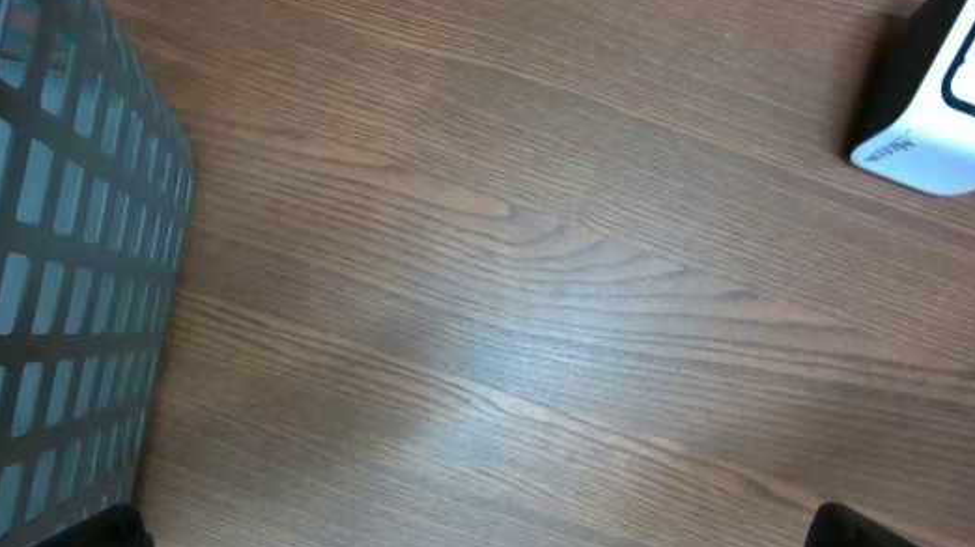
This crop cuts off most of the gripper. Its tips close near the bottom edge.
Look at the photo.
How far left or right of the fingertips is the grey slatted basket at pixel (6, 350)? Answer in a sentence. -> It's 0.135 meters to the left.
